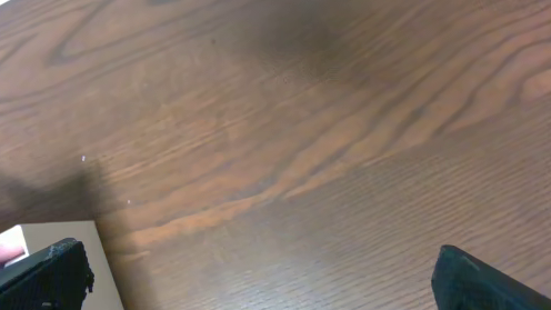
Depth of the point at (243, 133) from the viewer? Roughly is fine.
14 in

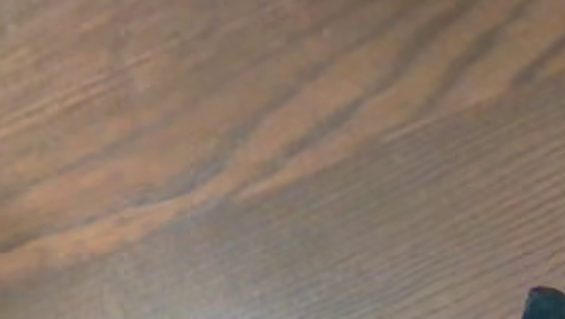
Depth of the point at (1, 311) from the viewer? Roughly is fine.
13 in

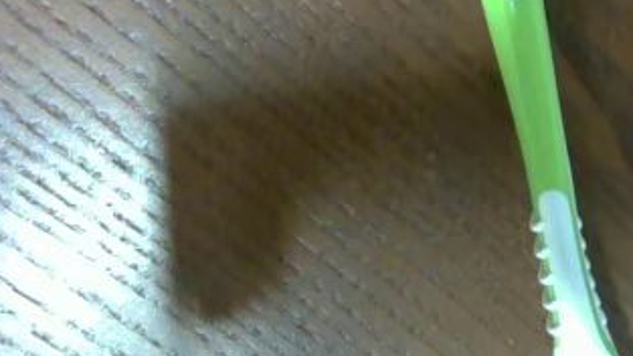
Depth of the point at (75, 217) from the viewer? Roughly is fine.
4 in

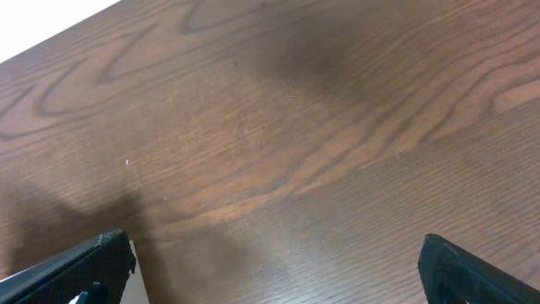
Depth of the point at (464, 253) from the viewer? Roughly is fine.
3 in

